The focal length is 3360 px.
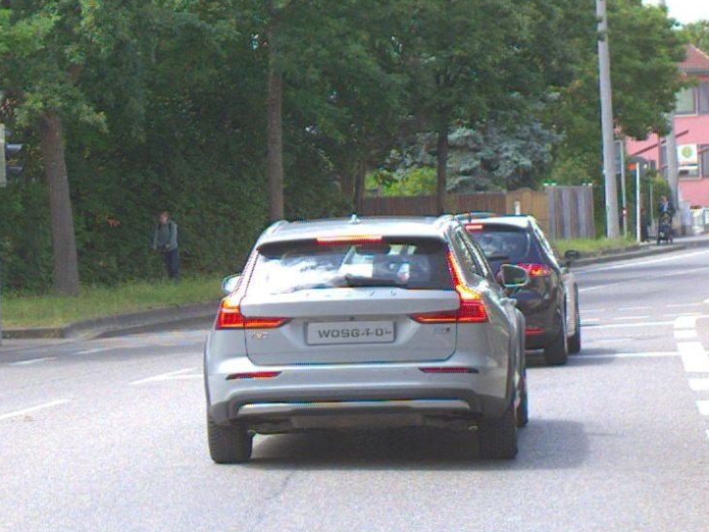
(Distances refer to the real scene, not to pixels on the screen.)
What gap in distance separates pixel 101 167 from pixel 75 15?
15596 millimetres

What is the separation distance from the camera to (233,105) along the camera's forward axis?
7458cm

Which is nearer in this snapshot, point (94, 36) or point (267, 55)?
point (94, 36)

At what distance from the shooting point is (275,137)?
7562 centimetres

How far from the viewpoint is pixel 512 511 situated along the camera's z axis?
56.1 feet

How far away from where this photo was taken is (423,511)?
55.6 feet

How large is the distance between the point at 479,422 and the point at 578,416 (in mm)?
4479

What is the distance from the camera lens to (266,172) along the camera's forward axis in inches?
2973

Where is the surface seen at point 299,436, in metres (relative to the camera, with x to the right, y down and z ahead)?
(-0.33, 1.02, 20.26)

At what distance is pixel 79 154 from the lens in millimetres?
57165

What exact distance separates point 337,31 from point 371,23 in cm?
635

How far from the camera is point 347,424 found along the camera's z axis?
19.7 metres

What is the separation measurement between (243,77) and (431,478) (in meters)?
54.2

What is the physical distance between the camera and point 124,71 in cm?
6063

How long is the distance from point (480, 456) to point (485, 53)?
5589cm

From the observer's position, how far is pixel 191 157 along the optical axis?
7193 centimetres

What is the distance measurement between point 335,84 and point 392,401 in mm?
56957

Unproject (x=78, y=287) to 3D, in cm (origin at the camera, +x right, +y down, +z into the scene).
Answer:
(-495, 38, 6030)

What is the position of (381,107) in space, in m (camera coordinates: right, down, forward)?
(0.65, -3.72, 79.47)

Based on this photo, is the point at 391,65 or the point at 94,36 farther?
the point at 391,65
